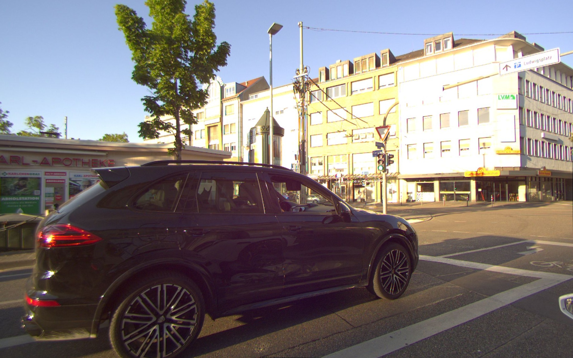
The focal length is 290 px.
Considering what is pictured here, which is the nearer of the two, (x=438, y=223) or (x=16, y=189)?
(x=438, y=223)

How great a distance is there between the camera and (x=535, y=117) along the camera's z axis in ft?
110

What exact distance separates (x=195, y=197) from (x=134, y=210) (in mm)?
599

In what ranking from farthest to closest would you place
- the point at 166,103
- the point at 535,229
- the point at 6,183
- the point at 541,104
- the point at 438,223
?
1. the point at 541,104
2. the point at 6,183
3. the point at 438,223
4. the point at 535,229
5. the point at 166,103

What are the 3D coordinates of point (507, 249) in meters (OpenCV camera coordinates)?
(5.06, 1.52, 6.78)

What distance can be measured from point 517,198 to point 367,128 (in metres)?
17.9

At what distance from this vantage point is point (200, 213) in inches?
109

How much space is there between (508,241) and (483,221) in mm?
4853

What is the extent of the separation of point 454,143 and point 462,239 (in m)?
28.5

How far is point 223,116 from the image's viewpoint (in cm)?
5303

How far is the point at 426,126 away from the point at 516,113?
1060cm

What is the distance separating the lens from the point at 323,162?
4211 centimetres

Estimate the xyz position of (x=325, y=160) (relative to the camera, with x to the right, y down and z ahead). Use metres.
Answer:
(5.28, -2.88, 41.78)

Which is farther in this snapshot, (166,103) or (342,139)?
(342,139)

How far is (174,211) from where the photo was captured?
107 inches

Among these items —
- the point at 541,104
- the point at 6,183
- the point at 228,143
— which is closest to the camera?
the point at 6,183

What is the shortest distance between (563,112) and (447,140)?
61.8 feet

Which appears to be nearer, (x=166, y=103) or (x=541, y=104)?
(x=166, y=103)

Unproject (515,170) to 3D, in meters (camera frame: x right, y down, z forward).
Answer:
(22.02, -1.00, 28.47)

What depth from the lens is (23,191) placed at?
1461 centimetres

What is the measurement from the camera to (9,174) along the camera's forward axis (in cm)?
1435

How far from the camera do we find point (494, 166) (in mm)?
30652

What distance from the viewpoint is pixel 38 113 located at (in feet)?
116
